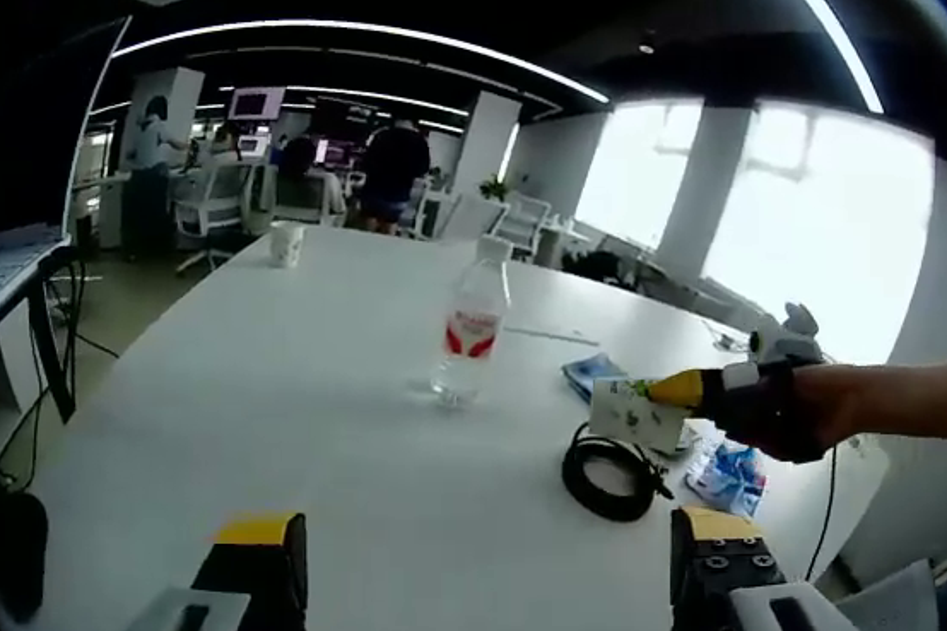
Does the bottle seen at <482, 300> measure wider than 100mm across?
no

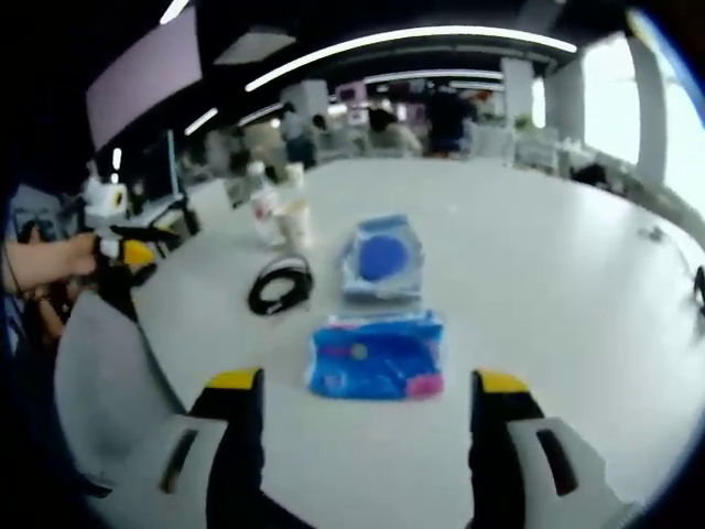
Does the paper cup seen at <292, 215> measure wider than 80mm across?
no

